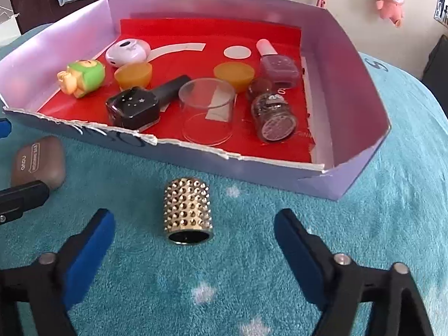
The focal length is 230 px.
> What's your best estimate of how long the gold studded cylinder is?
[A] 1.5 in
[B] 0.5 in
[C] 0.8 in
A
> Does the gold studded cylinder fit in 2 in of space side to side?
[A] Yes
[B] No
A
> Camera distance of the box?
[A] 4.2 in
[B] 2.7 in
A
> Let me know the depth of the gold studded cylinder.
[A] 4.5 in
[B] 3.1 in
A
